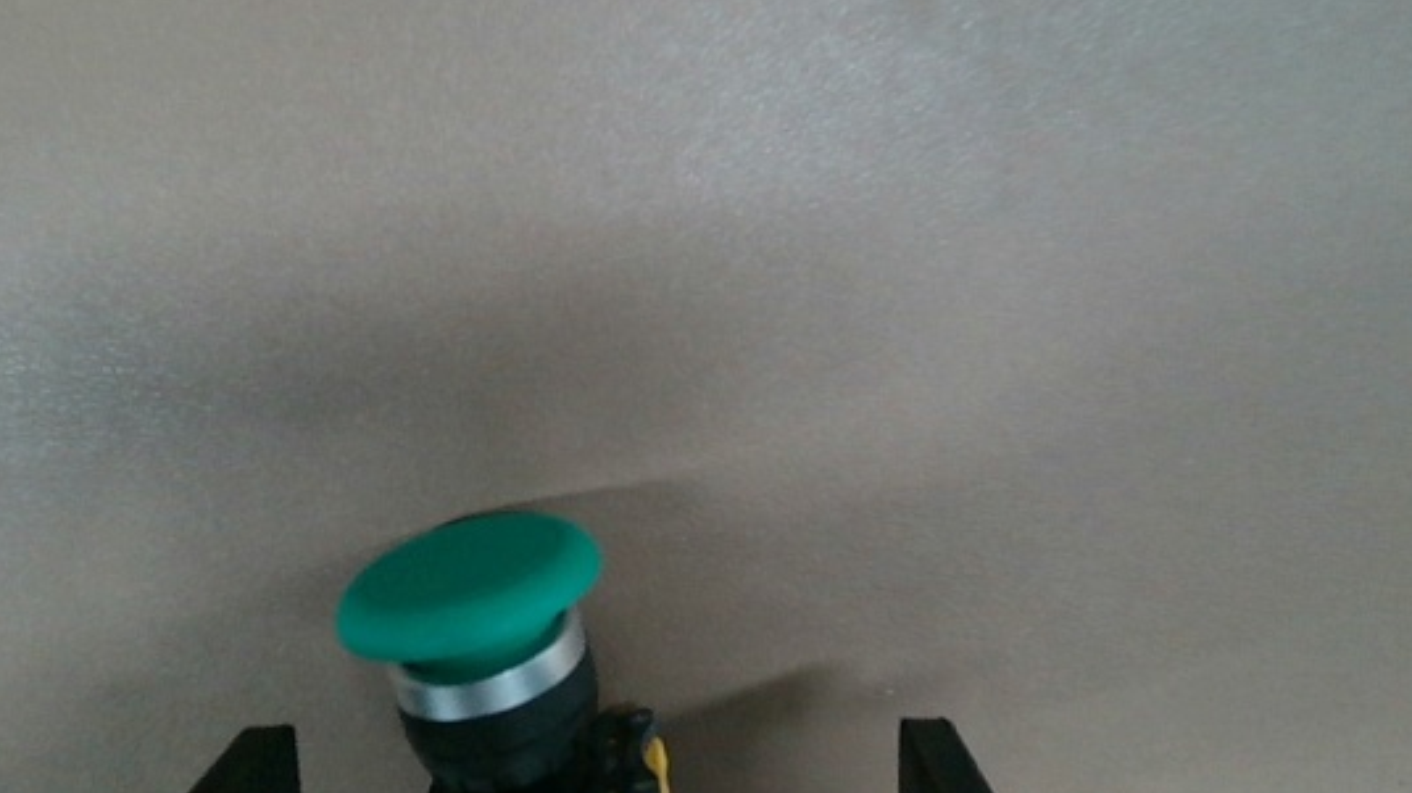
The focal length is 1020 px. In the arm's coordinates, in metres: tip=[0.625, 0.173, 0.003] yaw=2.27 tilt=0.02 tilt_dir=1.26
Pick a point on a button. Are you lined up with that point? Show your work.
Button: pixel (467, 594)
Going straight down, the gripper lands at: (600, 738)
Gap right in the image ≈ -0.016 m
Gap up in the image ≈ 0.032 m
Image right, in the arm's axes = (cos(yaw), sin(yaw)) = (cos(2.27), sin(2.27)) = (-0.644, 0.765)
Image up, in the arm's axes = (-sin(yaw), cos(yaw)) = (-0.765, -0.644)
Move = gap right × image right + gap up × image up = -0.016 × (-0.644, 0.765) + 0.032 × (-0.765, -0.644) = (-0.014, -0.033) m
New position = tip + move = (0.625, 0.173) + (-0.014, -0.033) = (0.611, 0.140) m
Length of the move = √((-0.014)² + (-0.033)²) = 0.036 m
Lined up (within 0.02 m)? 0.036 ≥ 0.02, so no
